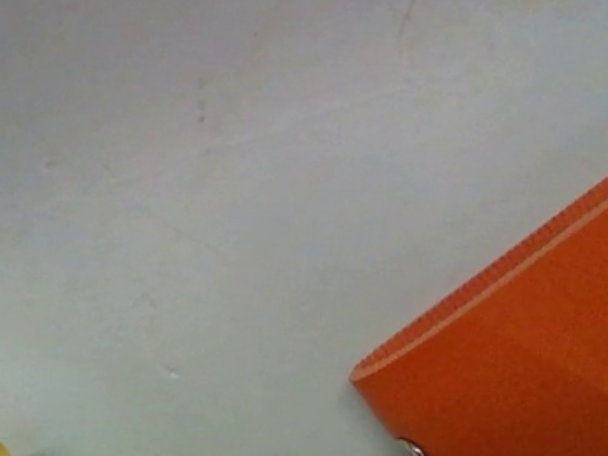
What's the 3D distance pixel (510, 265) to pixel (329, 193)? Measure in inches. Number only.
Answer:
1.2
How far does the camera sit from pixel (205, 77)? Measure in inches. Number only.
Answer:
4.0
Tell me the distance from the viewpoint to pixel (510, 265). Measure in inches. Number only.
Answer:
3.9
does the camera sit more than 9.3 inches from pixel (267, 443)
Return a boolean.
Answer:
False
